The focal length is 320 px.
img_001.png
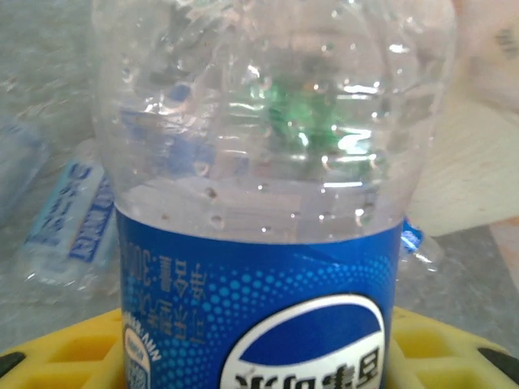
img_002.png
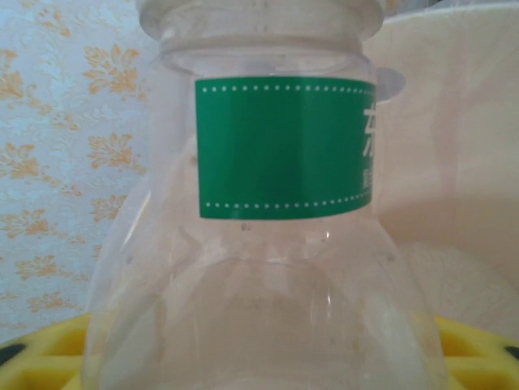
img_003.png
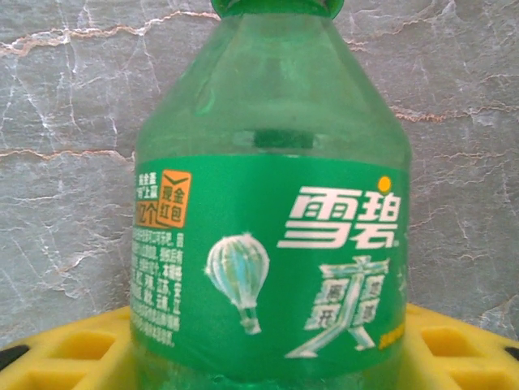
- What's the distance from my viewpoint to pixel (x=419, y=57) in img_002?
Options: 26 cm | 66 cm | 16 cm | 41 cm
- 16 cm
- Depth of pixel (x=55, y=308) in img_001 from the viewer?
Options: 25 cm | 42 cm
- 25 cm
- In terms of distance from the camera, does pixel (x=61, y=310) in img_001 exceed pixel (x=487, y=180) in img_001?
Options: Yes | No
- No
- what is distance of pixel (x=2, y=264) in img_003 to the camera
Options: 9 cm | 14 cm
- 9 cm
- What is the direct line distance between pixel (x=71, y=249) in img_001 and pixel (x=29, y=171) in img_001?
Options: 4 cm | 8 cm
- 8 cm
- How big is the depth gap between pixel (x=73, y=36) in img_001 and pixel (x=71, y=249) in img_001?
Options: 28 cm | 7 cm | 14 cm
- 14 cm
